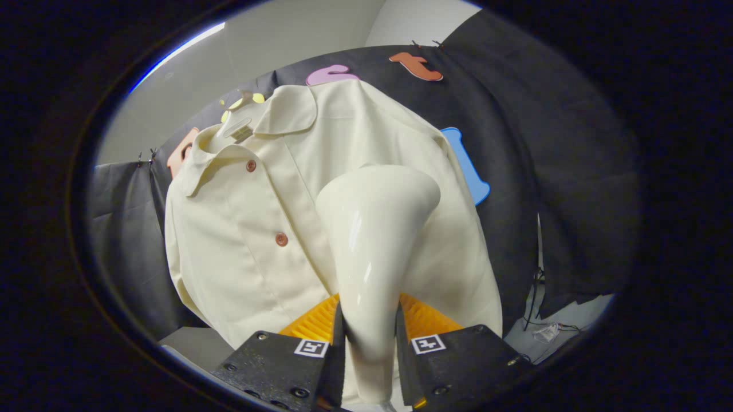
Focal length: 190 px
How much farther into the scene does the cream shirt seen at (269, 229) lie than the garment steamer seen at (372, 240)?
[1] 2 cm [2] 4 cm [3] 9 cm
[2]
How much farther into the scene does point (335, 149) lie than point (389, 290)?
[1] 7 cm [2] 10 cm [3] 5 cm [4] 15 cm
[1]
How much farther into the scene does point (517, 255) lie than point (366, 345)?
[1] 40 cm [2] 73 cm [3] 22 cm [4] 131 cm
[1]
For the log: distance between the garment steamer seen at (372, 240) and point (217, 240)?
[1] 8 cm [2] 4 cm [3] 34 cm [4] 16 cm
[4]
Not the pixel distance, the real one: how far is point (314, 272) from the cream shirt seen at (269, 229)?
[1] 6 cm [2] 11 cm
[1]
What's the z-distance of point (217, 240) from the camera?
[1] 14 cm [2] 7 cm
[1]
